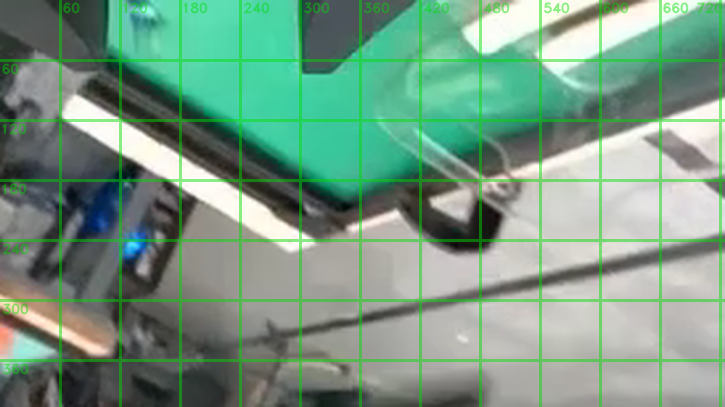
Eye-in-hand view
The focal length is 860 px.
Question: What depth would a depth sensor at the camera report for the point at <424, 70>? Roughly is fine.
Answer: 2 feet

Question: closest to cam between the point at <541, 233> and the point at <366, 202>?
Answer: The point at <366, 202>

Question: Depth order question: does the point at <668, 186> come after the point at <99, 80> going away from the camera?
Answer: Yes

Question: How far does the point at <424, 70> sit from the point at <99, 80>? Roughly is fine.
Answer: 1 foot

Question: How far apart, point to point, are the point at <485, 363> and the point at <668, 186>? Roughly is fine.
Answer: 5 feet

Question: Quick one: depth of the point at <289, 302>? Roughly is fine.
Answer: 12 feet

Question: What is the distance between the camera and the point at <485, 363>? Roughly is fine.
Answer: 12 feet

